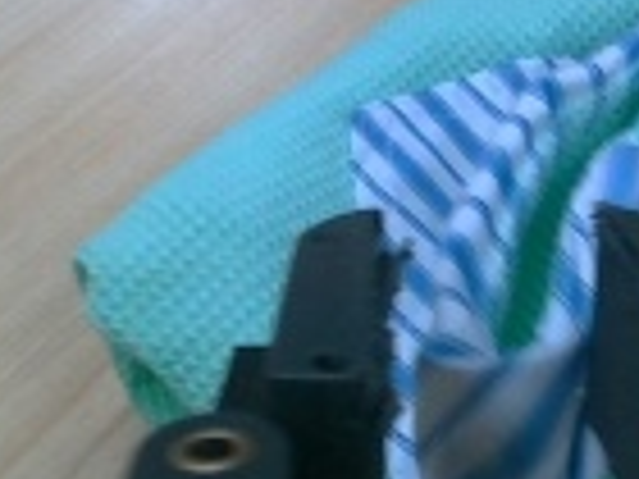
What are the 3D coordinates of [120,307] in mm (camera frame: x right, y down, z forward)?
(-29, 10, 148)

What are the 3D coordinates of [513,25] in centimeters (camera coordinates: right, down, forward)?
(3.8, -4.1, 19.0)

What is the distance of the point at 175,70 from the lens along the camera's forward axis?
0.744 ft

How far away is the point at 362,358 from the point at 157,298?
7.7cm

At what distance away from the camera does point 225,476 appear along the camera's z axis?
0.067 meters

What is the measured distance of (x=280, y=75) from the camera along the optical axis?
22.1 centimetres

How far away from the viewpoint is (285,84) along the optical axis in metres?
0.219

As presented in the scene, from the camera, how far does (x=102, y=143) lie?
0.714 ft

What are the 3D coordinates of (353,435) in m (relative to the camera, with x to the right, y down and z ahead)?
(0.003, 0.015, 0.074)

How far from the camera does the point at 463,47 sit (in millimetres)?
188

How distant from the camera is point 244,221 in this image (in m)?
0.157

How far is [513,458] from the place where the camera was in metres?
0.098

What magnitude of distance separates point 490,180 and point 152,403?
69 mm

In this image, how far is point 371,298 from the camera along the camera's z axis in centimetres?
8.6
